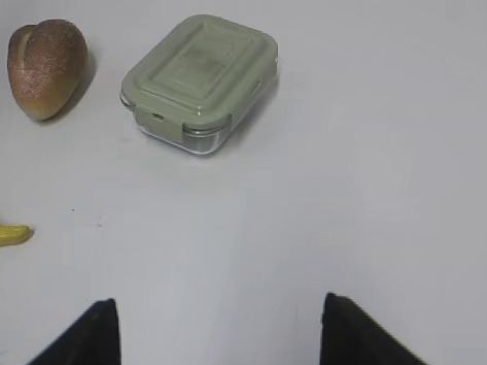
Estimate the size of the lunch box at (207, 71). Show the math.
Real size: about 14.0 cm
Edges: (151, 137), (246, 26)
Size in pixels = sqrt((246 - 151)^2 + (137 - 26)^2) = 146 px
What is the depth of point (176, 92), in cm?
42.1
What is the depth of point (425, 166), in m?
0.453
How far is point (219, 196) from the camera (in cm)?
43.3
